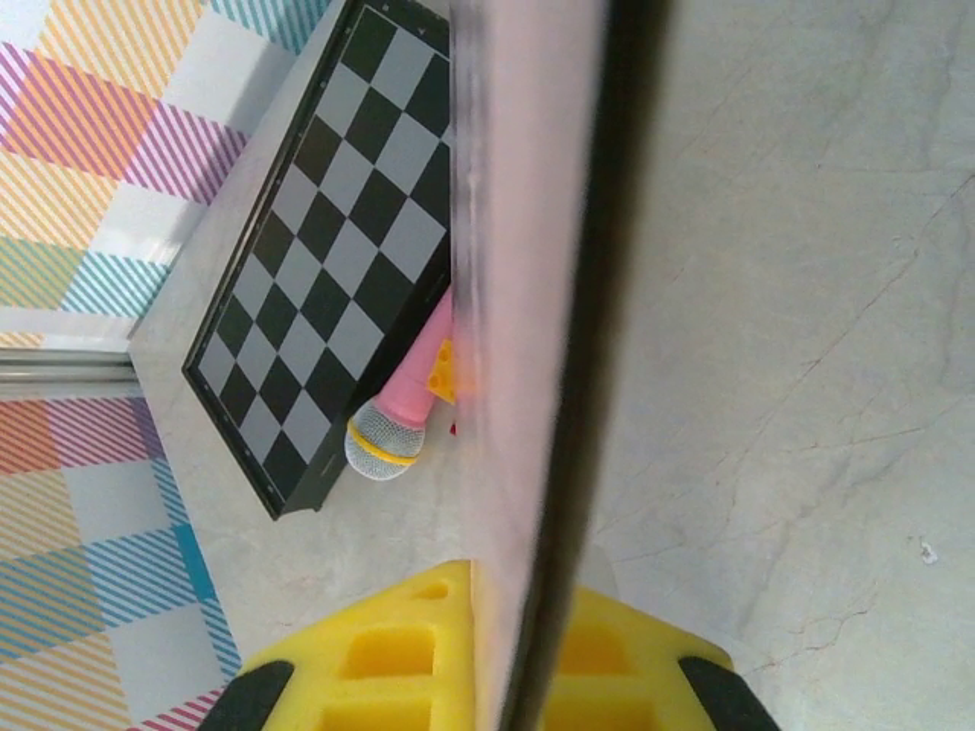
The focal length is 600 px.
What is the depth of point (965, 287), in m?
0.248
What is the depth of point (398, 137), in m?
0.383
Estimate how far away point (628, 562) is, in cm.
33.3
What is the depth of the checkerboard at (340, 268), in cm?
43.1
